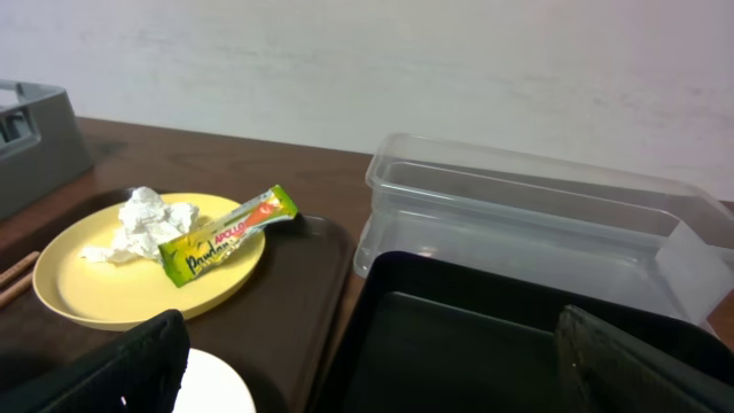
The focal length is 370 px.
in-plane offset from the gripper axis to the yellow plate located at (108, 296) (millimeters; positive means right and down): [-212, 125]
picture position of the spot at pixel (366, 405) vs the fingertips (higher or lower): lower
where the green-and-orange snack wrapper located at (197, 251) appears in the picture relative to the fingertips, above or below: above
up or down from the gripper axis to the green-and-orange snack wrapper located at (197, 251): down
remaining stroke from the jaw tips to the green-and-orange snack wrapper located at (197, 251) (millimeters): 218
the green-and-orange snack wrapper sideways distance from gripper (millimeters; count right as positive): -153
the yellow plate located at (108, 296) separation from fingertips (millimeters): 301
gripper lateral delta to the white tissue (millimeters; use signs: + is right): -193
